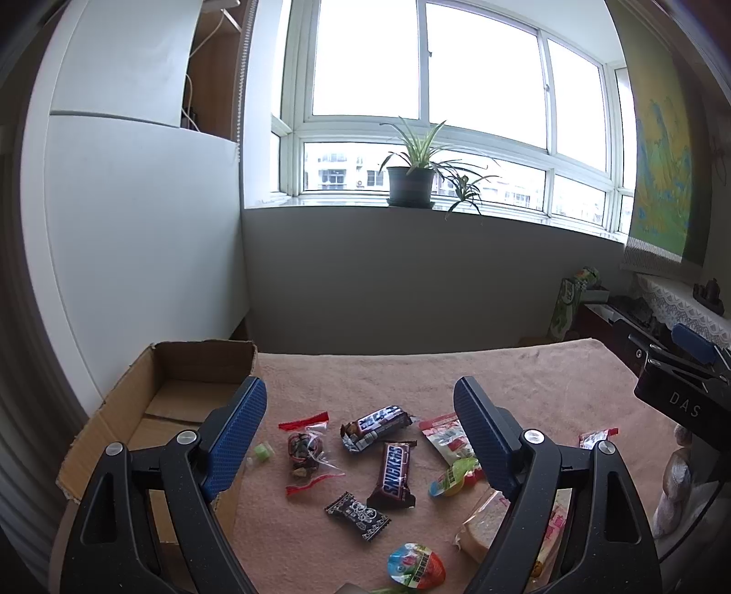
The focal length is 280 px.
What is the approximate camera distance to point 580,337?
75.6cm

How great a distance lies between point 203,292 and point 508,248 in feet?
2.879

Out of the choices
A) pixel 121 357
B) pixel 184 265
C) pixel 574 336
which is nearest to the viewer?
pixel 121 357

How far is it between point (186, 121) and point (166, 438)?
736 millimetres

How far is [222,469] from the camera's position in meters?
0.069

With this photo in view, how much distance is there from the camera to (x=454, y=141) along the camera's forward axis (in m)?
1.329

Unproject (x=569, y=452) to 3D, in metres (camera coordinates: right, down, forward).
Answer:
(0.066, 0.047, 0.061)

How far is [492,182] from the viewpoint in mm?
1446

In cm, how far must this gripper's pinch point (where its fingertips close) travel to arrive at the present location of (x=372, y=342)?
79.6

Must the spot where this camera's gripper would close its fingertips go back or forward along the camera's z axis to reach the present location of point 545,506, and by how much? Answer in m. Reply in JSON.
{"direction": "back", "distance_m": 0.088}

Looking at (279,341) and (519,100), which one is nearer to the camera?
(279,341)

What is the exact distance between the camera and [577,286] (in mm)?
772

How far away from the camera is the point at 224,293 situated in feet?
2.175

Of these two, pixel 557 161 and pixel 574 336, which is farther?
pixel 557 161

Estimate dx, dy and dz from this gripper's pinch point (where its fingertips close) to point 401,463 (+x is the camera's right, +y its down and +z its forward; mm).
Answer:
(38, 112, 96)

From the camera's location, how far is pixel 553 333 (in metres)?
0.913

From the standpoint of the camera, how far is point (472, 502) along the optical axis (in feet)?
0.635

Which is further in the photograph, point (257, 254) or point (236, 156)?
point (257, 254)

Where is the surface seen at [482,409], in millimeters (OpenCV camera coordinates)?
(43, 37, 88)

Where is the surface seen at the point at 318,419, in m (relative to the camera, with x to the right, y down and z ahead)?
(-0.044, 0.121, 0.274)

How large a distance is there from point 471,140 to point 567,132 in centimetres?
81.5

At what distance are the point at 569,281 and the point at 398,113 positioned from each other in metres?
1.203

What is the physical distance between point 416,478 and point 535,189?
1868mm

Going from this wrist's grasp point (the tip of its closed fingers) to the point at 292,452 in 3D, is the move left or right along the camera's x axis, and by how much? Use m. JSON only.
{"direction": "left", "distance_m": 0.063}

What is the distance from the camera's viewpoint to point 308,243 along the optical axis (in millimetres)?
785

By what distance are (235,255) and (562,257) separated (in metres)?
1.091

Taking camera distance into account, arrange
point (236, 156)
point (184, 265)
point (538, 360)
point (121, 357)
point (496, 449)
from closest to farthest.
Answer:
point (496, 449), point (121, 357), point (538, 360), point (184, 265), point (236, 156)
